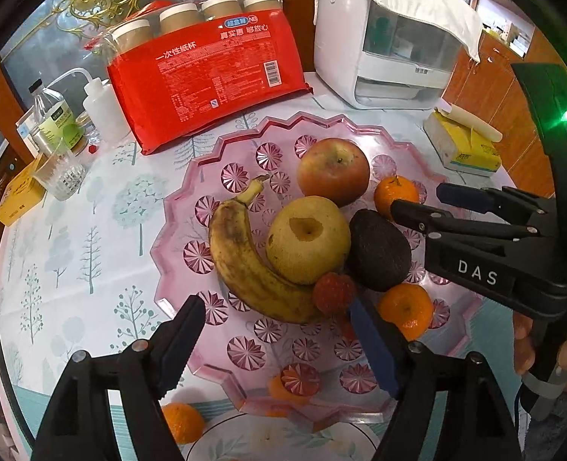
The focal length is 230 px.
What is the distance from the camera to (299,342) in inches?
6.60

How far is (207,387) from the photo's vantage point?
165mm

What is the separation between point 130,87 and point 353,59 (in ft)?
1.003

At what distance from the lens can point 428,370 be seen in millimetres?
58

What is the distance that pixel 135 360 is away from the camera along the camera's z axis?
60 mm

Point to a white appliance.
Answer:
(390, 46)

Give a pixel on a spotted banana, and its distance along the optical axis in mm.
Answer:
(238, 262), 165 mm

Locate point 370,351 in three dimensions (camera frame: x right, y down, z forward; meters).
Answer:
(0.038, 0.052, 0.086)

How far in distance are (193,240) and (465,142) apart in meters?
0.394

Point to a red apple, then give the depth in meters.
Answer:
(334, 171), 0.187 meters

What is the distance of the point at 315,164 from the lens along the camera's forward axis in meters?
0.192

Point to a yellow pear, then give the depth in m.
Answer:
(307, 240), 0.168 m

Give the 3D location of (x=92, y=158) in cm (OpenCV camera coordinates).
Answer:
(-34.5, -13.6, 30.3)

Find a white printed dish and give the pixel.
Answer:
(277, 447)

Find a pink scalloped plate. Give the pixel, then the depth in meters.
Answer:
(186, 217), 0.180 meters

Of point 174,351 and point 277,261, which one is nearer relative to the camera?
point 174,351

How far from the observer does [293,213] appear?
18.1 centimetres

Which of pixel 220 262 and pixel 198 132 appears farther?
pixel 198 132

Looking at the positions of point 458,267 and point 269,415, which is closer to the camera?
point 458,267

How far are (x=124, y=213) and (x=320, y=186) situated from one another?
0.240m

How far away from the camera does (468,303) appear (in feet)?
0.451

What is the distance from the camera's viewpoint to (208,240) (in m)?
0.178

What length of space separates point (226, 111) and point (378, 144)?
20.9 centimetres
